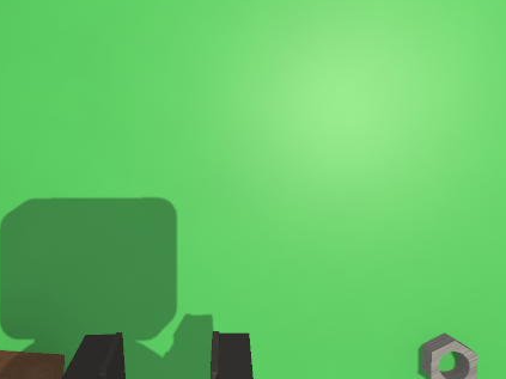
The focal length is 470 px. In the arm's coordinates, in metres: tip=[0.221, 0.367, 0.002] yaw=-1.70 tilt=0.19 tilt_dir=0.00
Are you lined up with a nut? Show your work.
Nut: pixel (442, 347)
Where the gripper would land: (187, 310)
Error right in the picture ≈ 0.092 m
Error up in the picture ≈ -0.010 m
Picture right, in the arm's axes = (cos(yaw), sin(yaw)) = (cos(-1.70), sin(-1.70)) = (-0.129, -0.992)
Picture up, in the arm's axes = (-sin(yaw), cos(yaw)) = (0.992, -0.129)
Move = error right × picture right + error up × picture up = 0.092 × (-0.129, -0.992) + (-0.010) × (0.992, -0.129) = (-0.022, -0.090) m
New position = tip + move = (0.221, 0.367) + (-0.022, -0.090) = (0.199, 0.277) m
Distance to move = √((-0.022)² + (-0.090)²) = 0.093 m
Lined up (within 0.02 m)? 0.093 ≥ 0.02, so no
